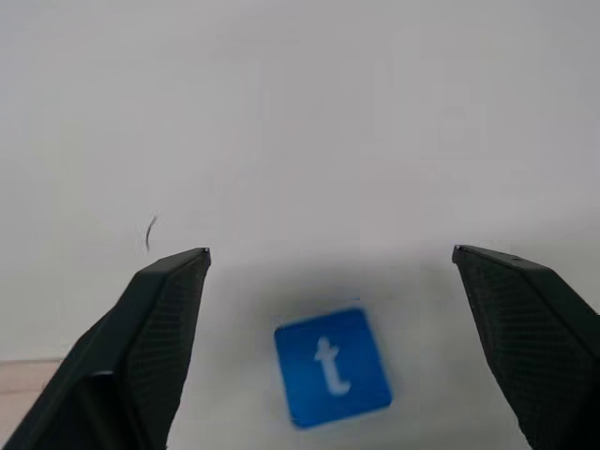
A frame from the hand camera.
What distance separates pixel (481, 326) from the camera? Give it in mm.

I'd estimate 89 mm.

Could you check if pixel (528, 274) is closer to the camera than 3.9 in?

Yes

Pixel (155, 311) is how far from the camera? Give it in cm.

That's 6.6 cm.

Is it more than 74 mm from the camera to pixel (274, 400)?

Yes

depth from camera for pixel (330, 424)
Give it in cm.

That's 11.0 cm.

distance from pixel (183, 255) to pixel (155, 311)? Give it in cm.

~2.8 cm

